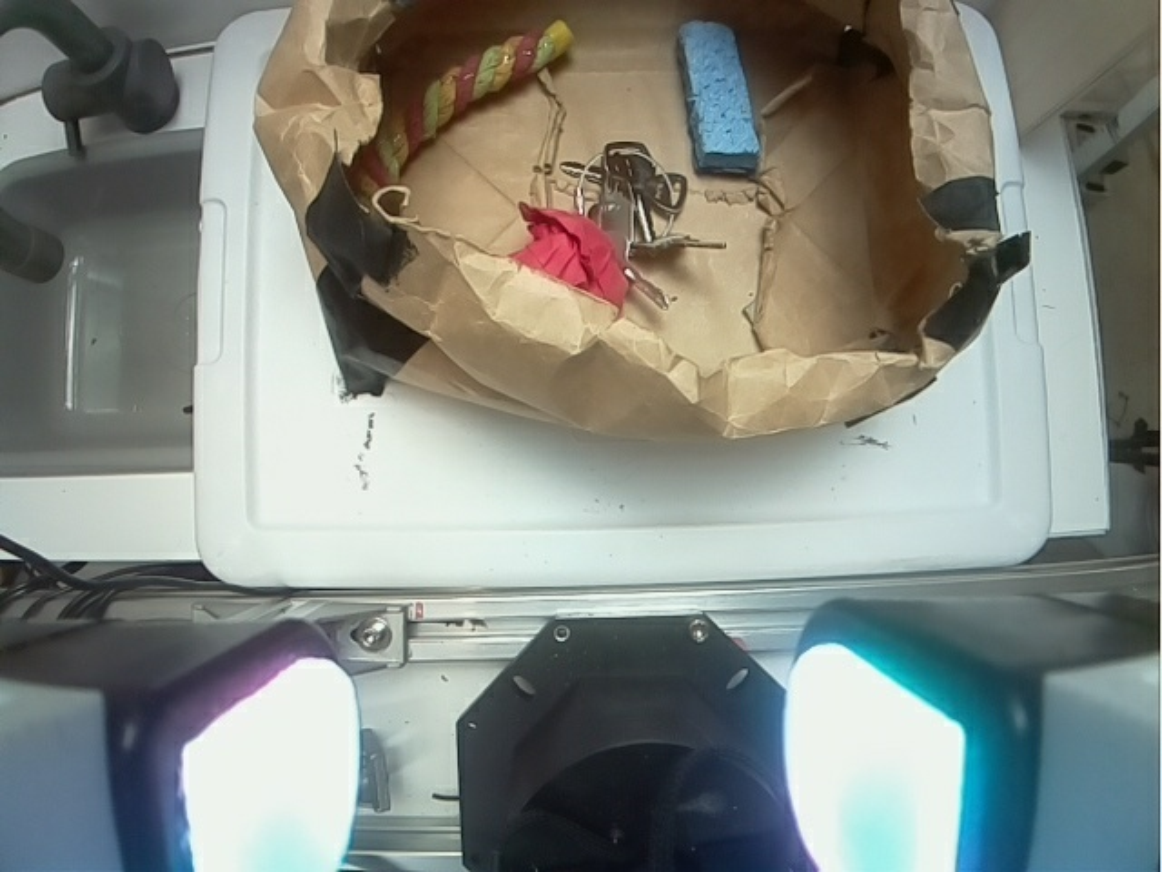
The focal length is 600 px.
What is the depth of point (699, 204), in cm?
29.0
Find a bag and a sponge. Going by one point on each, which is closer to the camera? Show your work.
Bag: pixel (600, 373), depth ≈ 19.5 cm
Sponge: pixel (719, 95), depth ≈ 27.2 cm
Comparison: 19.5 < 27.2
Answer: bag
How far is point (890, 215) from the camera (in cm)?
28.2
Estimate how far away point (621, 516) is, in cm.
28.3
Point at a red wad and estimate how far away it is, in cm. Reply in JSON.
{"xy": [578, 255], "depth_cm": 24.3}
